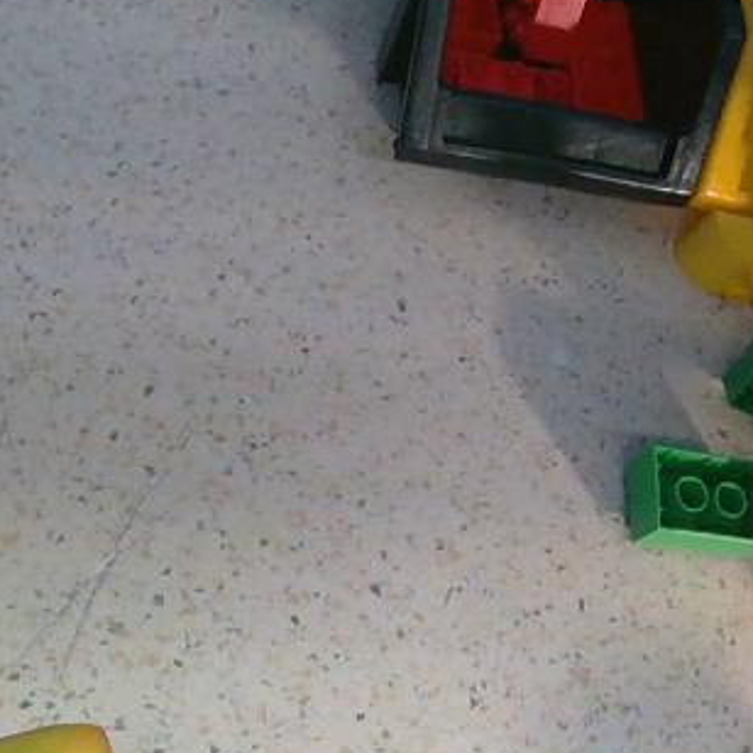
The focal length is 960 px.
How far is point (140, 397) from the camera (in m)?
0.305
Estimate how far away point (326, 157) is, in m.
0.361
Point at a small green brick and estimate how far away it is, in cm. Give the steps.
Location: (693, 499)
Endpoints: (694, 552), (706, 452)
Apparent span = √((706 - 694)² + (552 - 452)²) = 101 px
Real span ≈ 3.6 cm
Distance from the camera = focal length · real span / apparent span = 960 · 3.6 / 101 = 34.2 cm
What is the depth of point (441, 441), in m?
0.335
